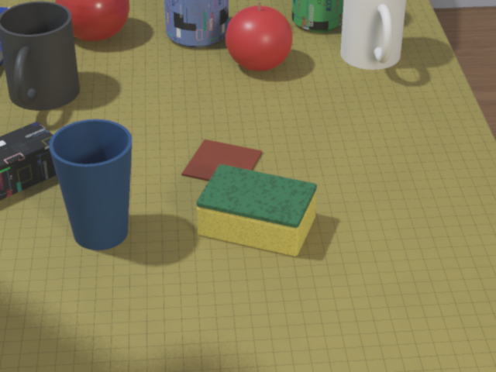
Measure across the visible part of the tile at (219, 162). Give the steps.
True size: about 6.0 cm
Opposite edges: (192, 157), (252, 169)
Size in pixels = sqrt((252 - 192)^2 + (169 - 157)^2) = 61 px
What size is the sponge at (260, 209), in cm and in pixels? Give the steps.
True size: about 10.1 cm
Opposite edges: (199, 196), (312, 221)
Size in pixels = sqrt((312 - 199)^2 + (221 - 196)^2) = 116 px
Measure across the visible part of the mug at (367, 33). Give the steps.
True size: about 6.4 cm
Opposite edges: (341, 32), (401, 35)
Size in pixels = sqrt((401 - 341)^2 + (35 - 32)^2) = 60 px
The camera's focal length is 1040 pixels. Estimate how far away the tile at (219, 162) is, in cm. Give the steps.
Depth = focal length * true size / size in pixels = 1040 * 6.0 / 61 = 102.3 cm
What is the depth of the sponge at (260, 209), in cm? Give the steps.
Depth = focal length * true size / size in pixels = 1040 * 10.1 / 116 = 90.6 cm
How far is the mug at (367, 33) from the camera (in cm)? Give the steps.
Depth = focal length * true size / size in pixels = 1040 * 6.4 / 60 = 110.9 cm
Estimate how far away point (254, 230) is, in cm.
88.0
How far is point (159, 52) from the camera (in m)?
1.159
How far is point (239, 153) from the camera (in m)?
1.001
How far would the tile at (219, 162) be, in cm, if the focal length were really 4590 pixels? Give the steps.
Depth = focal length * true size / size in pixels = 4590 * 6.0 / 61 = 451.5 cm
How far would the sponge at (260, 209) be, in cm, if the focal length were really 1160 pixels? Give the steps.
Depth = focal length * true size / size in pixels = 1160 * 10.1 / 116 = 101.0 cm
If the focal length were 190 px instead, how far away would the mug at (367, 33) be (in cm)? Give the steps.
Depth = focal length * true size / size in pixels = 190 * 6.4 / 60 = 20.3 cm
